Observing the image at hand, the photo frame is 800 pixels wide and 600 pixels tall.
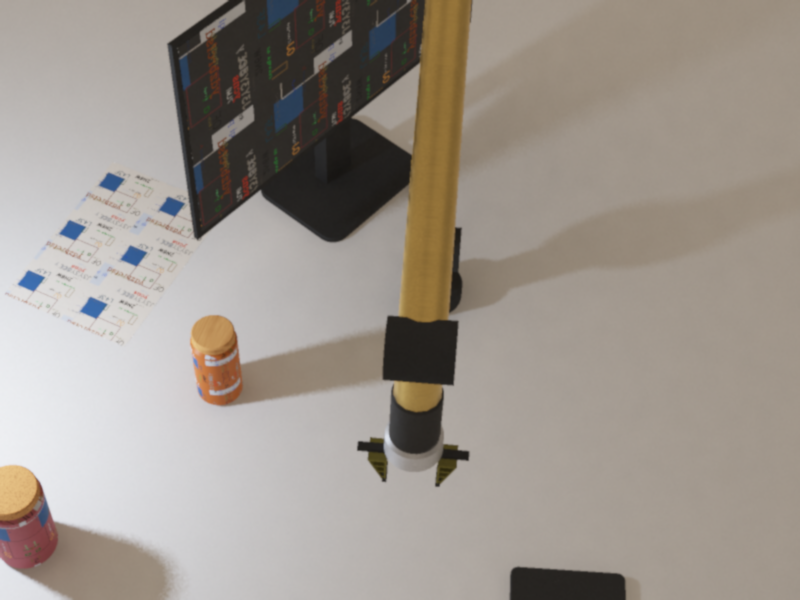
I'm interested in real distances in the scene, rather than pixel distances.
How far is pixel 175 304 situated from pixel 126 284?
84 millimetres

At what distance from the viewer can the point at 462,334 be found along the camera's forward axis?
2.256 metres

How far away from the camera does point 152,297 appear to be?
2.286m

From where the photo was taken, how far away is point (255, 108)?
2111mm

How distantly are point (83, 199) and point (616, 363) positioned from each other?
861mm

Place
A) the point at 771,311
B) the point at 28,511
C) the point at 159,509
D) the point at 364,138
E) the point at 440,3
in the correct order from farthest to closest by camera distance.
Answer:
1. the point at 364,138
2. the point at 771,311
3. the point at 159,509
4. the point at 28,511
5. the point at 440,3

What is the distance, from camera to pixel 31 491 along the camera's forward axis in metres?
1.923

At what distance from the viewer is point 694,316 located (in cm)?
228.3

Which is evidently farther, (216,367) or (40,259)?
(40,259)

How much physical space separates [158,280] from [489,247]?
19.83 inches

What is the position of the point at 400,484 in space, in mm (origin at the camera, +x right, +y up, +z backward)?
(1, -252, -2102)

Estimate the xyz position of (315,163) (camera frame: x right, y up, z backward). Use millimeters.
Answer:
(-132, 213, -2398)

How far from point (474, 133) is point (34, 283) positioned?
0.738 m

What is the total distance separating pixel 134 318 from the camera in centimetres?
226.2

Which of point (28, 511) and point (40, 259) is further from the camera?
point (40, 259)

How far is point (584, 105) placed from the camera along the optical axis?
2.541 m

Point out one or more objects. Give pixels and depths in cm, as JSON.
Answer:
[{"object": "jar", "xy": [216, 360], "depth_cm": 207.9}]

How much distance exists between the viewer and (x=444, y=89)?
161.2cm
